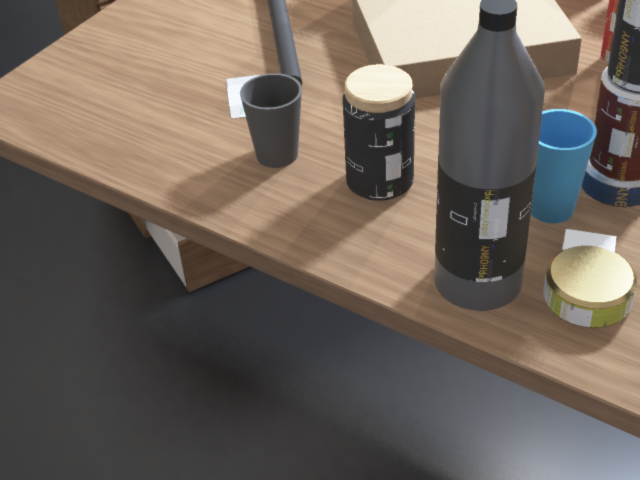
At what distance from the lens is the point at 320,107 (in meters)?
1.27

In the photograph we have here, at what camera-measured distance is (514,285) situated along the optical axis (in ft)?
3.27

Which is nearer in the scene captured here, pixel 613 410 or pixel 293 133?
pixel 613 410

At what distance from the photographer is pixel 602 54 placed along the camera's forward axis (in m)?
1.31

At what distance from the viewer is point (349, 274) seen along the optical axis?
1.05 metres

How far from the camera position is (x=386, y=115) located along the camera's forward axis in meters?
1.05

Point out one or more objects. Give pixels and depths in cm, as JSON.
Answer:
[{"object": "cup", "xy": [561, 164], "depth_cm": 102.6}, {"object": "bottle", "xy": [487, 163], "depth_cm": 88.0}]

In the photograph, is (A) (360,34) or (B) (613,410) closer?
(B) (613,410)

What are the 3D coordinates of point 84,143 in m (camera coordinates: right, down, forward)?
(-0.283, -0.116, 1.237)

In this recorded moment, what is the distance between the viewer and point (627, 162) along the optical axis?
105.8 cm

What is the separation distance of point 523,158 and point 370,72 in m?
0.25

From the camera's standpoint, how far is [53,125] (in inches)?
49.88

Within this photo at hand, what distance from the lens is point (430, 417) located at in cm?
196.0

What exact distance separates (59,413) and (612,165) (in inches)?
51.71

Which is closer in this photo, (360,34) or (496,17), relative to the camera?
(496,17)

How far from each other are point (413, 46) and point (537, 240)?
0.32m

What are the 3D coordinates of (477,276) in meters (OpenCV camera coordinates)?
(0.149, 0.034, 0.973)

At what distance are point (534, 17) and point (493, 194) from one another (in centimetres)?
47.3
